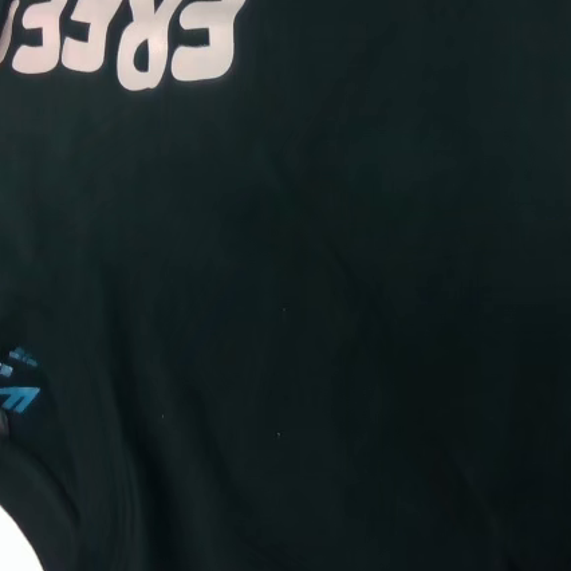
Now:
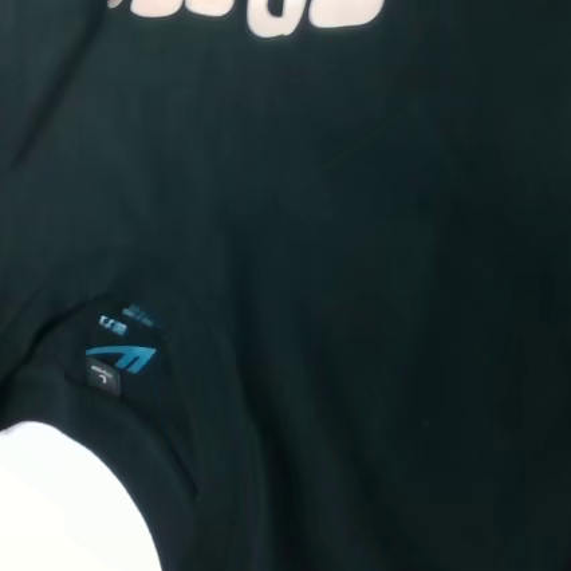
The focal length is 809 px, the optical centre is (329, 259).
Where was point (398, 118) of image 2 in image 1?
[249, 161]
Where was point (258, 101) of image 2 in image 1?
[128, 149]
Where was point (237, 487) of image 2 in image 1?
[117, 512]
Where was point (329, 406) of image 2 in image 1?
[196, 429]
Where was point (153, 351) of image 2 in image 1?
[37, 391]
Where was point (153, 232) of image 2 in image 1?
[36, 277]
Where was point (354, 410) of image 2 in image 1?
[218, 431]
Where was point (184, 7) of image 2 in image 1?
[60, 64]
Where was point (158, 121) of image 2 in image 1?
[39, 171]
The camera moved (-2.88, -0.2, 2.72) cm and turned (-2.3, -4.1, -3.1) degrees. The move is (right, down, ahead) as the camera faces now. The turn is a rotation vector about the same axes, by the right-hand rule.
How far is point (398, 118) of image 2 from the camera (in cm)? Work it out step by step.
In image 1: (249, 161)
Lens distortion: small
Corrected for the turn = (249, 161) rotated by (2.3, 4.1, 3.1) degrees = (313, 126)
Parallax in x = 313 - 398 = -85 px
Pixels from centre = 313 - 329 = -16 px
Depth = (focal length * move right - pixels from centre * move ahead) / parallax = (809 * (-2.88) - (-16) * 2.72) / (-85) = (-2329.92 - (-43.52)) / (-85) = -2286.4 / (-85) = 26.9 cm
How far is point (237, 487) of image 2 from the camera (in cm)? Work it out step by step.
In image 1: (117, 512)
Lens distortion: small
Corrected for the turn = (117, 512) rotated by (2.3, 4.1, 3.1) degrees = (168, 463)
Parallax in x = 168 - 237 = -69 px
Pixels from centre = 168 - 329 = -161 px
Depth = (focal length * move right - pixels from centre * move ahead) / parallax = (809 * (-2.88) - (-161) * 2.72) / (-69) = (-2329.92 - (-437.92)) / (-69) = -1892 / (-69) = 27.4 cm
